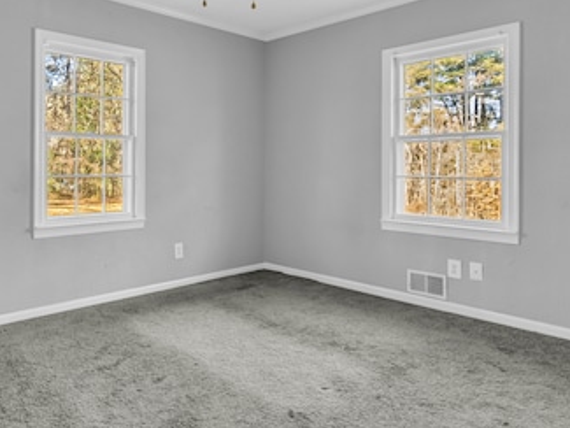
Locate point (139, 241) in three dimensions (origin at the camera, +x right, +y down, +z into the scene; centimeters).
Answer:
(-126, 24, 428)

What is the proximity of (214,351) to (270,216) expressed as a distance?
2.45 m

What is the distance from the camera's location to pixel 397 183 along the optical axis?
4651 mm

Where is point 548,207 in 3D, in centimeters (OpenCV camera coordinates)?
(170, -7, 387)

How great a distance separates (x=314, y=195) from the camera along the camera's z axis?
509 cm

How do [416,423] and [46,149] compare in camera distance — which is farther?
[46,149]

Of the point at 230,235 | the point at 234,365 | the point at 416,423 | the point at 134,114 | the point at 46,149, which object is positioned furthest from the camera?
the point at 230,235

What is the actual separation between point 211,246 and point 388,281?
5.27 feet

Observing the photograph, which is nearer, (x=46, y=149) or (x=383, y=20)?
(x=46, y=149)

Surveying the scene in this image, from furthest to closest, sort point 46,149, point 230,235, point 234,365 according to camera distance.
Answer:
point 230,235 → point 46,149 → point 234,365

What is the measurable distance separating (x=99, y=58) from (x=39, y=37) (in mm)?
571

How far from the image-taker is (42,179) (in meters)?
3.49

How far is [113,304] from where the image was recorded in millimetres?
3979

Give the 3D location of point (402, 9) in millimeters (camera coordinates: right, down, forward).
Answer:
(944, -1713, 4411)

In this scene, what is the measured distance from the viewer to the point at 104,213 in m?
4.04

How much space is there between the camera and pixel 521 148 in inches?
155

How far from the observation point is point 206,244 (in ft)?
16.1

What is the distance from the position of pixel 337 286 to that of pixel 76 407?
298 centimetres

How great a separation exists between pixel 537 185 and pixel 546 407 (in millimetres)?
1630

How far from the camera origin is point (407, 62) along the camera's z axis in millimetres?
4515

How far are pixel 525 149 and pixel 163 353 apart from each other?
9.22 feet

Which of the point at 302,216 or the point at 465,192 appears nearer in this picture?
the point at 465,192

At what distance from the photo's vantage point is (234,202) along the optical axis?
204 inches
